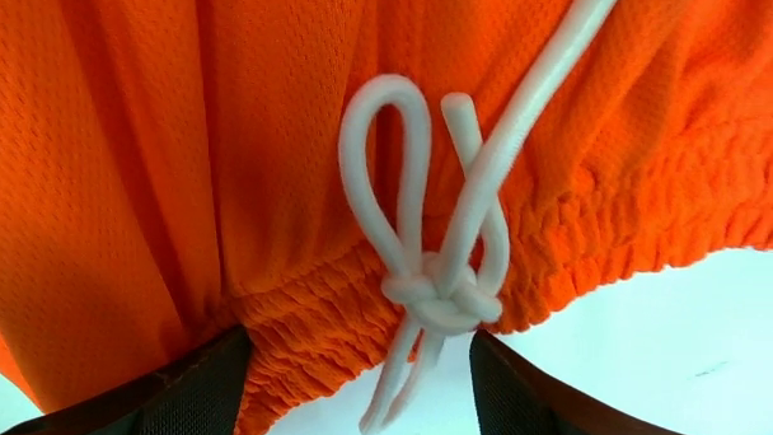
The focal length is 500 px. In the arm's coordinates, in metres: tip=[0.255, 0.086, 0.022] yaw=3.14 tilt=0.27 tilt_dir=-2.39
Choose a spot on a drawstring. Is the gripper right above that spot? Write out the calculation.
Drawstring: pixel (439, 298)
Going straight down, the gripper lands at: (357, 338)
Offset right in the image ≈ 0.021 m
Offset up in the image ≈ 0.021 m
Image right, in the arm's axes = (cos(yaw), sin(yaw)) = (cos(3.14), sin(3.14)) = (-1.000, 0.002)
Image up, in the arm's axes = (-sin(yaw), cos(yaw)) = (-0.002, -1.000)
Move = offset right × image right + offset up × image up = 0.021 × (-1.000, 0.002) + 0.021 × (-0.002, -1.000) = (-0.021, -0.021) m
New position = tip + move = (0.255, 0.086) + (-0.021, -0.021) = (0.234, 0.065) m
Length of the move = √((-0.021)² + (-0.021)²) = 0.030 m
Lined up (within 0.02 m)? 0.030 ≥ 0.02, so no
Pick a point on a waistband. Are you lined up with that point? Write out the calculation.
Waistband: pixel (303, 307)
Going straight down, the gripper lands at: (357, 338)
Offset right in the image ≈ -0.015 m
Offset up in the image ≈ 0.020 m
Image right, in the arm's axes = (cos(yaw), sin(yaw)) = (cos(3.14), sin(3.14)) = (-1.000, 0.002)
Image up, in the arm's axes = (-sin(yaw), cos(yaw)) = (-0.002, -1.000)
Move = offset right × image right + offset up × image up = -0.015 × (-1.000, 0.002) + 0.020 × (-0.002, -1.000) = (0.015, -0.020) m
New position = tip + move = (0.255, 0.086) + (0.015, -0.020) = (0.270, 0.066) m
Length of the move = √(0.015² + (-0.020)²) = 0.025 m
Lined up (within 0.02 m)? 0.025 ≥ 0.02, so no
